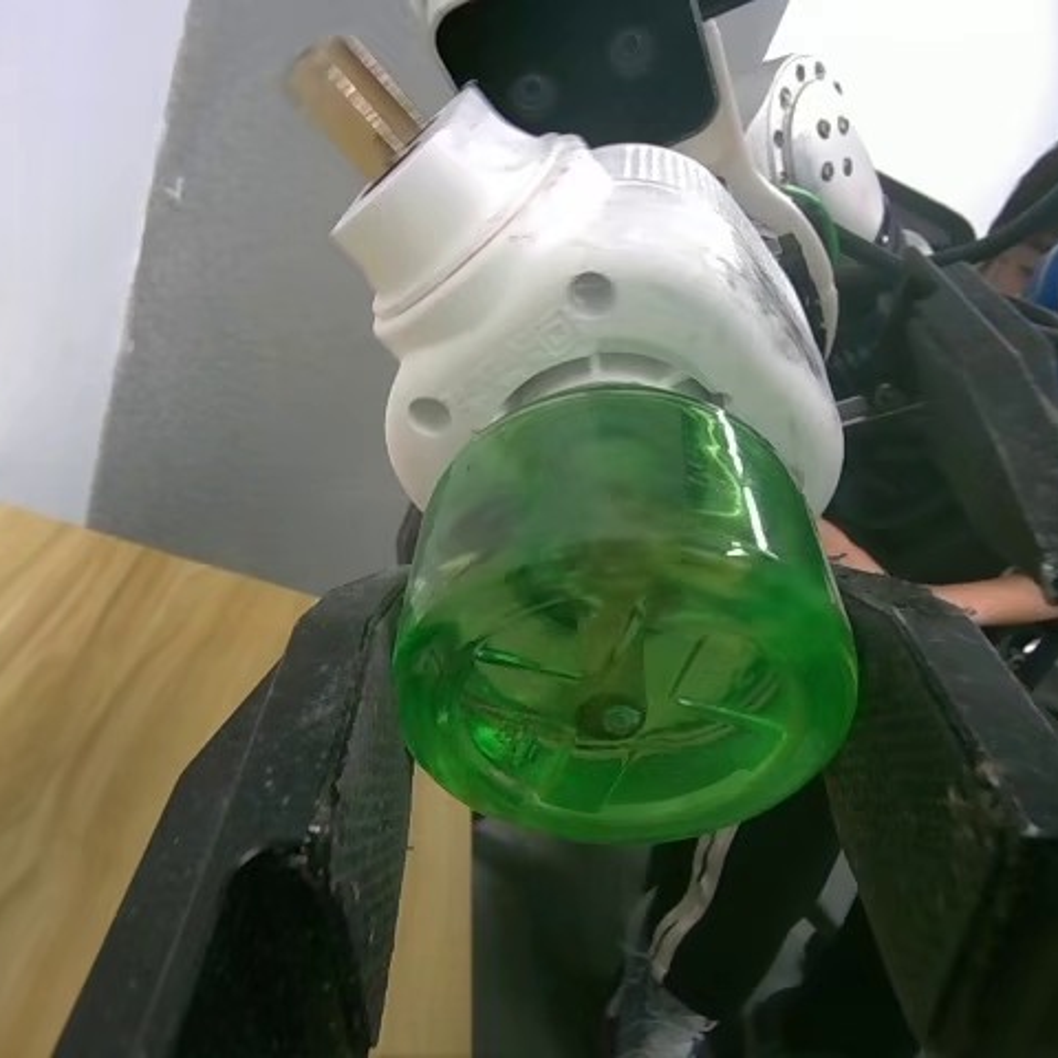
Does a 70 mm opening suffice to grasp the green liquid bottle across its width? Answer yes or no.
yes
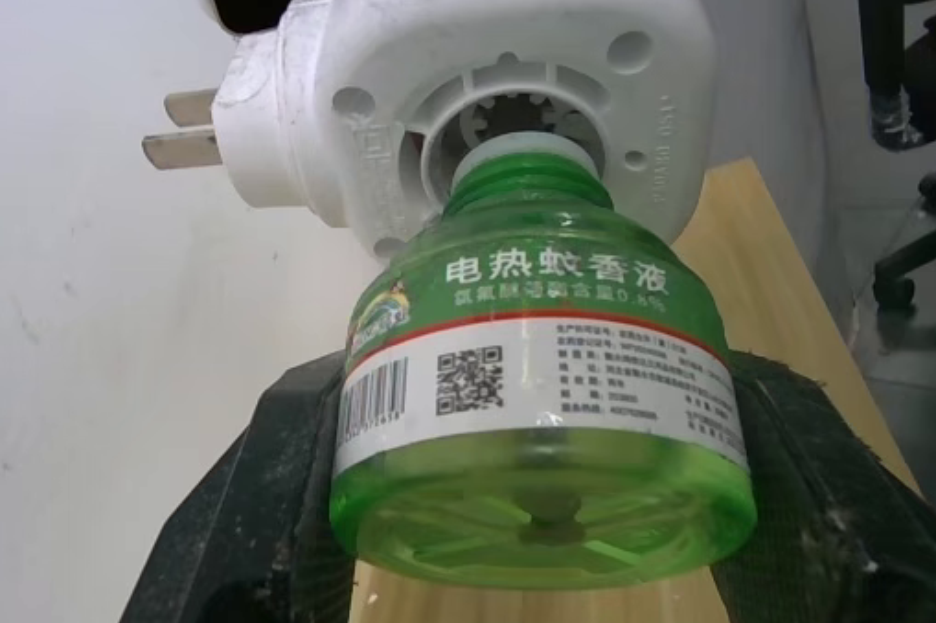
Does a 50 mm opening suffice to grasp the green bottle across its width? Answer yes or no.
yes
